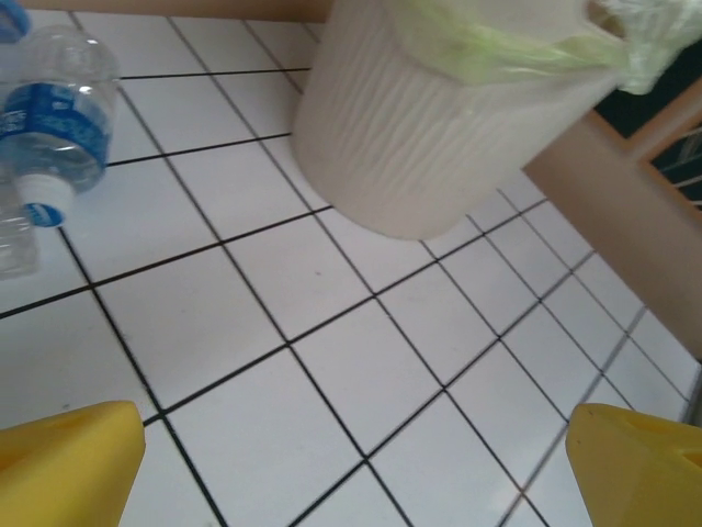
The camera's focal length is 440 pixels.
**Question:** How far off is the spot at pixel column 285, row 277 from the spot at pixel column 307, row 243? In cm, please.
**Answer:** 4.5 cm

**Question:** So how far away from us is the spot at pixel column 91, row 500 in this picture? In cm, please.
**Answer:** 7.7 cm

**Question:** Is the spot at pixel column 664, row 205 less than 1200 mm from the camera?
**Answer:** yes

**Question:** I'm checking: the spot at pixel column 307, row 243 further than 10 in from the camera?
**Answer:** yes

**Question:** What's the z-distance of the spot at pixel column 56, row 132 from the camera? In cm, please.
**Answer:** 27.3 cm

